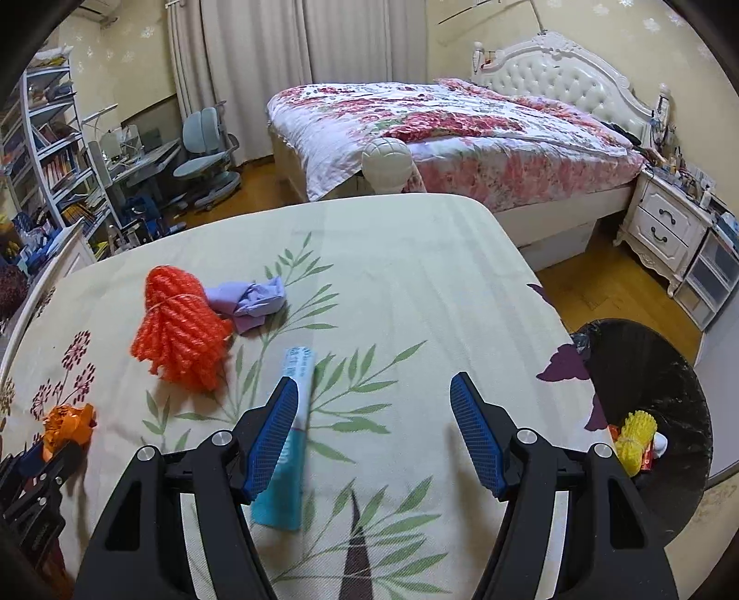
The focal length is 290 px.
### Please report the distance between the lens and the surface at (396, 384). In cm, please. Digits only.
14.8

### Is the surface at (287, 350) in excess of 7 centimetres from the lens? Reply YES or NO.
YES.

### How much distance lies between the surface at (287, 350) and the surface at (291, 295), point to point in cm? Digits only.
4.8

### What is the distance between the camera and the surface at (417, 244) in cm? Digits only.
23.1

### What's the 3D distance the surface at (183, 121) to the surface at (418, 270) in cm? Digits only.
280.1

### How much distance lies between the surface at (262, 509) and the surface at (417, 244), point to point in cm? Digits only.
21.6

### Is the surface at (262, 509) more in the foreground than the surface at (418, 270)? Reply YES or NO.
YES.

### From this vantage point, how far off is the surface at (183, 121) in cm? Digits only.
166.7

